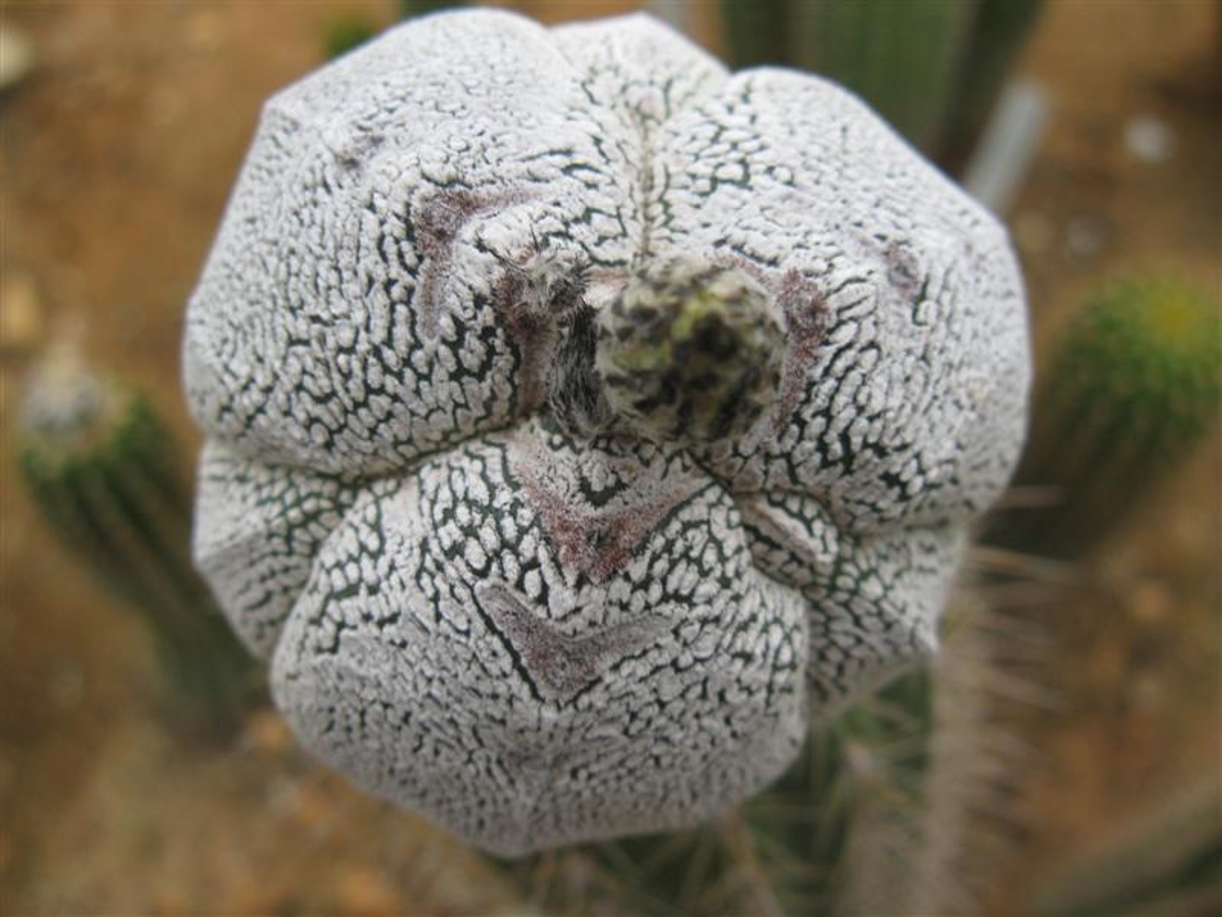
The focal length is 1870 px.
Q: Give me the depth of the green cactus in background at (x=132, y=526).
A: about 0.414 m
